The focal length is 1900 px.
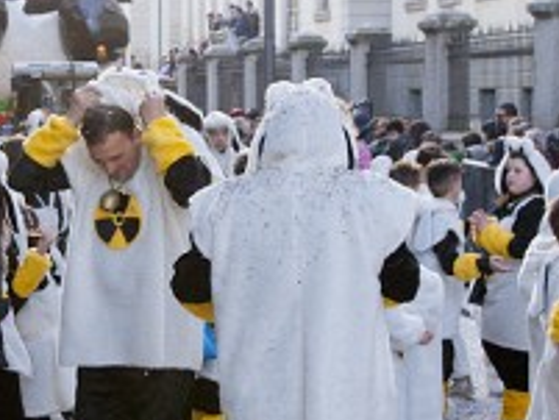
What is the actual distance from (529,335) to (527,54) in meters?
12.4

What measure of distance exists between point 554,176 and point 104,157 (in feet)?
11.2

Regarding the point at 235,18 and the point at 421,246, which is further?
the point at 235,18

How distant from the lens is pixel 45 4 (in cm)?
2311

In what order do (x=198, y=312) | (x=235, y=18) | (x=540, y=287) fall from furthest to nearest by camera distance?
(x=235, y=18), (x=540, y=287), (x=198, y=312)

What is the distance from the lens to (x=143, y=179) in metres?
6.63

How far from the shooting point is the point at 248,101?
32.8 metres

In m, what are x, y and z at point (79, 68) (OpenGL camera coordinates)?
(-2.30, 1.63, -21.81)

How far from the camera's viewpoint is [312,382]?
5.35 m

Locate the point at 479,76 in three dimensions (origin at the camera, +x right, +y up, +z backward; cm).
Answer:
(248, 166, -2361)

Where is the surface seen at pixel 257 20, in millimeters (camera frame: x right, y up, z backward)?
(-423, 3586, -36028)

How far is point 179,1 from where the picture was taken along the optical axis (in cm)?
6677

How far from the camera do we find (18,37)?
21871 mm

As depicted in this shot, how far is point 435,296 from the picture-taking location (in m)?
8.56

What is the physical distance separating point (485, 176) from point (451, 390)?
610 cm

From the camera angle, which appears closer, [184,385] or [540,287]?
[184,385]

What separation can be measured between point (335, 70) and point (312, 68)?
2.33 feet

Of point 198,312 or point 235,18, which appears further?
point 235,18

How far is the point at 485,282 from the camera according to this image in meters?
9.89

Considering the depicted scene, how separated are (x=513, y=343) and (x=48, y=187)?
378cm

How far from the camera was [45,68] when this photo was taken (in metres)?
21.6

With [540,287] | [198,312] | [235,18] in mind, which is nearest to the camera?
[198,312]

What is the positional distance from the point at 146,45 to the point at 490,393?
196 ft
